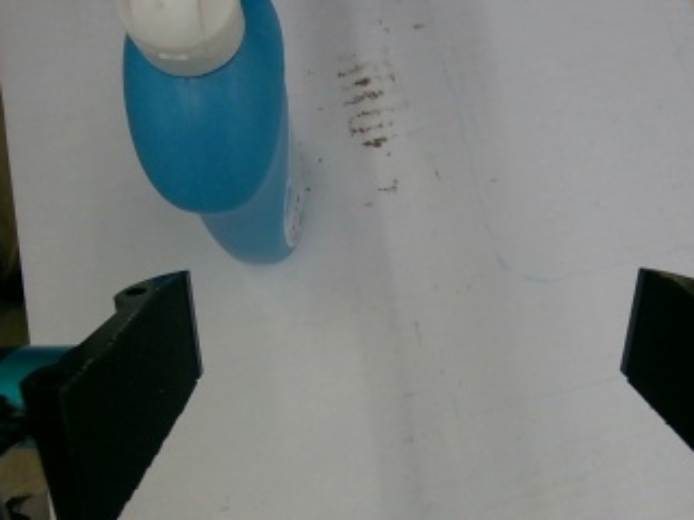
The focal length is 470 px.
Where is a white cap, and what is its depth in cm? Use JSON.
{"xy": [185, 33], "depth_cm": 12.6}
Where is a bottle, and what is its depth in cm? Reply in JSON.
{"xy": [204, 89], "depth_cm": 14.2}
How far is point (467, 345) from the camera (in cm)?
30.3
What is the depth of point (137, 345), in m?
0.074
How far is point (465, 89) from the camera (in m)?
0.332
